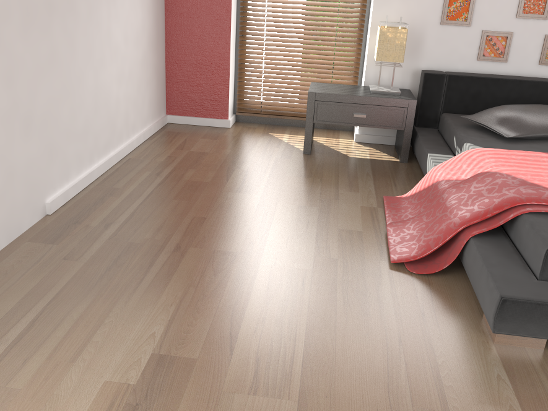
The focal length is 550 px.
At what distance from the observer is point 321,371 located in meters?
1.66

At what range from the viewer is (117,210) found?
2.67m

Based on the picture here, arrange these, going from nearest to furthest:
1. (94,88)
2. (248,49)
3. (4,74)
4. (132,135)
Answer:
(4,74) → (94,88) → (132,135) → (248,49)

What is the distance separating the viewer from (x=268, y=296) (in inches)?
79.7

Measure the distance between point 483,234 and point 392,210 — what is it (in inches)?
26.8

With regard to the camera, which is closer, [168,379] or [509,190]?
[168,379]

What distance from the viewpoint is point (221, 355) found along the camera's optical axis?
5.56 ft

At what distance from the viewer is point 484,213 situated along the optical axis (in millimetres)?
2186

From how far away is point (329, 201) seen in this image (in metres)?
2.95

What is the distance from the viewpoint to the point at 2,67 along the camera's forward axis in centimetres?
212

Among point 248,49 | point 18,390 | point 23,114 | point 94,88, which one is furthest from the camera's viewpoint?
point 248,49

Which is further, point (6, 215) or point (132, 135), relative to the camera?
point (132, 135)

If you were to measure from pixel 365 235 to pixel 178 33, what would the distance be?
2.35m

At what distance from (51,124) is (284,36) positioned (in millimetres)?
2166

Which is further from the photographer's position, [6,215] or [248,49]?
[248,49]

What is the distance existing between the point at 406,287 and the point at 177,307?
883 mm

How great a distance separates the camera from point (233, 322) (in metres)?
1.86

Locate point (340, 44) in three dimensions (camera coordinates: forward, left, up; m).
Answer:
(4.13, -0.50, 1.21)

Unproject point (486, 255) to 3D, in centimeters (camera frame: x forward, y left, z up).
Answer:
(202, -78, -18)

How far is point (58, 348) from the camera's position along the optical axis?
168cm

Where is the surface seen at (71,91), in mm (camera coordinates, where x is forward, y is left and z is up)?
(2700, 1004, 566)

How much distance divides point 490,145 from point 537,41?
1200mm

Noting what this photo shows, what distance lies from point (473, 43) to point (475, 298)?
229 centimetres
